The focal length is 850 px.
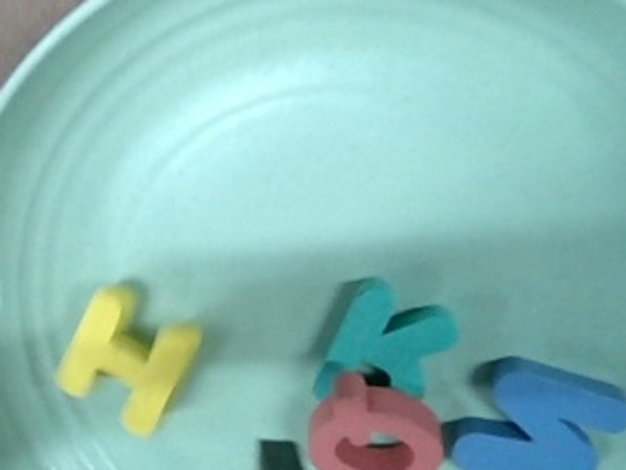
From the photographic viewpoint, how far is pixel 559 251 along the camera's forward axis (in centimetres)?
21.1

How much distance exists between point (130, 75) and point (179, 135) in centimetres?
1.9

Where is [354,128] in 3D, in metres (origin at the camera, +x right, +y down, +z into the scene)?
(0.009, -0.025, 0.206)

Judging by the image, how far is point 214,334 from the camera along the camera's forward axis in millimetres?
226

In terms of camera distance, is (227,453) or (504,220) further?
(227,453)

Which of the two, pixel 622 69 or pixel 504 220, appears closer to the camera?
pixel 622 69

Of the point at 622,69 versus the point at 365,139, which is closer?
the point at 622,69

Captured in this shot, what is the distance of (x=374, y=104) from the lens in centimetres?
20.4

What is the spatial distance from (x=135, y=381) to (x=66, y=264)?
0.036m

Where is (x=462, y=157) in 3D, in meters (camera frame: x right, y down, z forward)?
(0.034, -0.018, 0.206)

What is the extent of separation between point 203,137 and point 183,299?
0.145ft

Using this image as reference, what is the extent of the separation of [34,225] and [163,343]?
46 mm

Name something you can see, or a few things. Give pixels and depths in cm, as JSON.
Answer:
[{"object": "pale green round shallow plate", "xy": [376, 69], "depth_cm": 20.1}]

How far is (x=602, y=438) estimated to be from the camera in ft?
0.735

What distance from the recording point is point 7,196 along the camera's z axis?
20.7 centimetres

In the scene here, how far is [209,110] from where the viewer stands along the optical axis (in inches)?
8.17

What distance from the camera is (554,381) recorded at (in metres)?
0.216

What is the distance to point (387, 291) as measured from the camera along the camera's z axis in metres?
0.212
